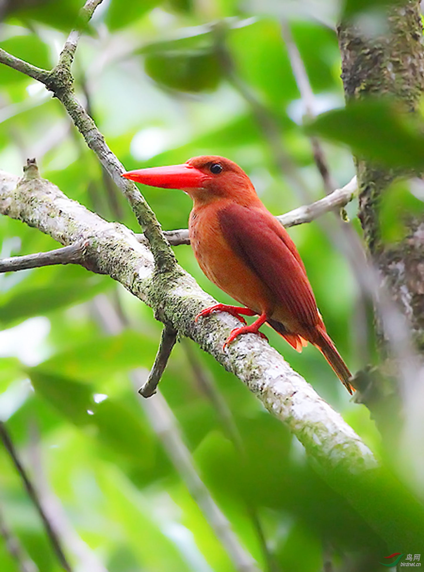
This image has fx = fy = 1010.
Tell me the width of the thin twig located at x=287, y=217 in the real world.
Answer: The span of the thin twig located at x=287, y=217 from edge to edge is 0.8 centimetres.
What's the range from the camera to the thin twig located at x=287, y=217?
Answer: The image puts the thin twig located at x=287, y=217 at a depth of 68.5 centimetres.
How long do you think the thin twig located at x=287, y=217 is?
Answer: The longest visible dimension of the thin twig located at x=287, y=217 is 14.8 centimetres.
